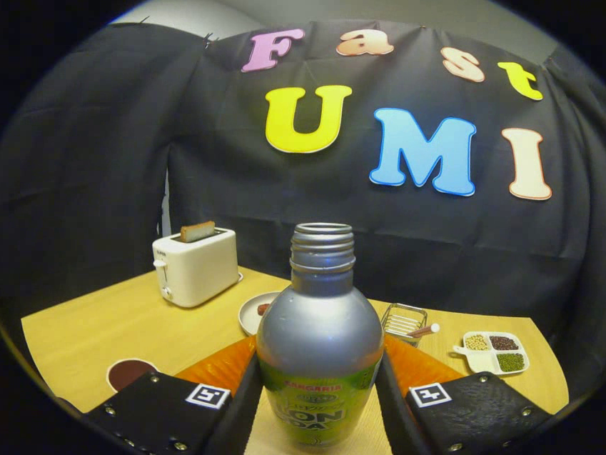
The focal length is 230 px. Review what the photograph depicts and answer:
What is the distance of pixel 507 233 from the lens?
51.4cm

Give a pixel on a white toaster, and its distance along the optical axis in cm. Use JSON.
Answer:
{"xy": [195, 266], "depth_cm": 49.6}

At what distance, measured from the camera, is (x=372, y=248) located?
690 mm

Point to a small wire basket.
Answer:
(404, 321)

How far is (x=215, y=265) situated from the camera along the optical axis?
562mm

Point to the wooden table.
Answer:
[96,330]

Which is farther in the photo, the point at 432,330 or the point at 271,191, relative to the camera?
the point at 271,191

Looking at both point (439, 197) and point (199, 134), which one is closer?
point (439, 197)

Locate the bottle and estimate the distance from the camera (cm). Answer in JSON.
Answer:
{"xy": [319, 348], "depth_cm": 8.2}

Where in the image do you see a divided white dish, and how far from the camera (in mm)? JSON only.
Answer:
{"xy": [492, 352], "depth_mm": 280}

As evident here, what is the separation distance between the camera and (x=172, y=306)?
46.8cm

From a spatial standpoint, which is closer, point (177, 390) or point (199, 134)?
point (177, 390)

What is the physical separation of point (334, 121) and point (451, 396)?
81.0cm

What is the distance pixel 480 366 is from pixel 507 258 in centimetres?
45.2

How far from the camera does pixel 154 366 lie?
0.842ft

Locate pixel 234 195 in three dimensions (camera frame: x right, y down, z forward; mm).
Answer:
(-264, -144, 869)

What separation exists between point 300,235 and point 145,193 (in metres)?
1.055

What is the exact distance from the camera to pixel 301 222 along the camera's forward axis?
0.773m

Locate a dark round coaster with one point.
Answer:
[130,373]

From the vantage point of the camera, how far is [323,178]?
73.3 cm

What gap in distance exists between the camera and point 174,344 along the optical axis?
0.326m

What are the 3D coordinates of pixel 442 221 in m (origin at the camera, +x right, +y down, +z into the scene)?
(0.408, -0.028, 0.601)

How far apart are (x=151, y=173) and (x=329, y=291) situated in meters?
1.094
